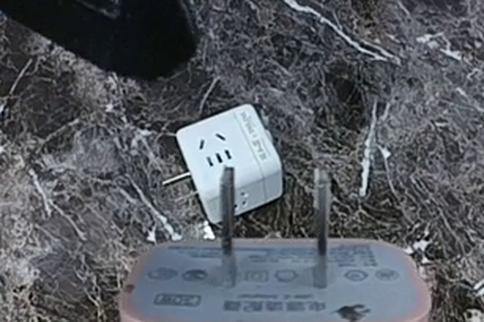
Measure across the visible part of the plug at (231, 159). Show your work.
True size ≈ 7.1 cm
Edge pixels: (214, 115), (251, 209)
Size in pixels = √((251 - 214)² + (209 - 115)²) = 101 px
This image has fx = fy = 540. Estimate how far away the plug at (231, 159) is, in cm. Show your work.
Depth = focal length · true size / size in pixels = 540 · 7.1 / 101 = 38.0 cm
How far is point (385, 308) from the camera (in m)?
0.064
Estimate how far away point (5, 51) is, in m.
0.483
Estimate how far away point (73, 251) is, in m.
0.377
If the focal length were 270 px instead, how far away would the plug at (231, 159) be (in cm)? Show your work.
Depth = focal length · true size / size in pixels = 270 · 7.1 / 101 = 19.0 cm
